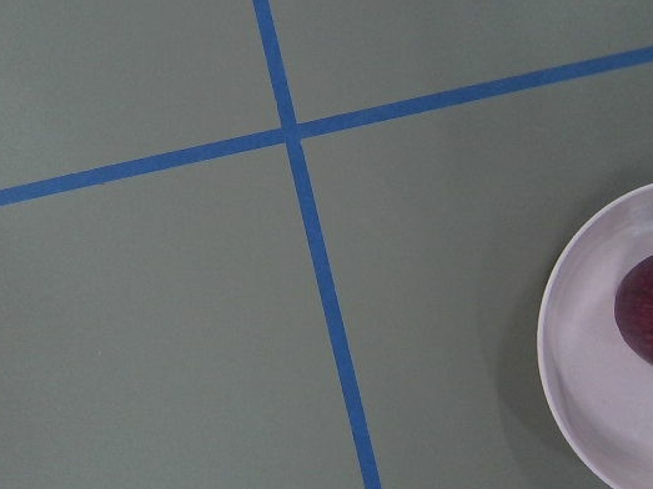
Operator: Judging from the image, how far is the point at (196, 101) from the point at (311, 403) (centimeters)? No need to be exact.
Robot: ~20 cm.
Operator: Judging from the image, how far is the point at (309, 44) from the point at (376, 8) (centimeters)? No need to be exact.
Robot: ~5 cm.
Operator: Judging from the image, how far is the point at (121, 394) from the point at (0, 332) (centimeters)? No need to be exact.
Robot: ~8 cm.
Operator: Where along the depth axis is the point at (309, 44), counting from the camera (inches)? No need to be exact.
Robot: ~15 in.
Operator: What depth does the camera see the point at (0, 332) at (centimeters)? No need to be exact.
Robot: ~35 cm.
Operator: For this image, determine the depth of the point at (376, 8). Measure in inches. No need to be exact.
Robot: ~15 in.
